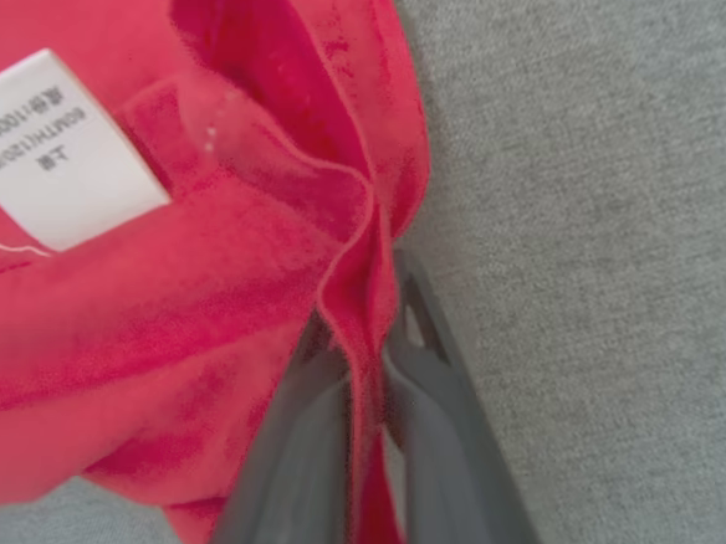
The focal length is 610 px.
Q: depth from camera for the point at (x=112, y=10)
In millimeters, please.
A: 140 millimeters, roughly.
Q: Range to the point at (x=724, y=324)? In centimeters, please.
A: Somewhere near 10.9 centimeters.
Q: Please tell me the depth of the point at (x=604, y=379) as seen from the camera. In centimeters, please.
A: It's roughly 11.5 centimeters from the lens.
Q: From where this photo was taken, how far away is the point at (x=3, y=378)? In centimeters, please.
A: Around 15.0 centimeters.
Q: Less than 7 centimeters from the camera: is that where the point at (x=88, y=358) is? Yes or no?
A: no
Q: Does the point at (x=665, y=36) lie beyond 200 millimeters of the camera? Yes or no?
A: no
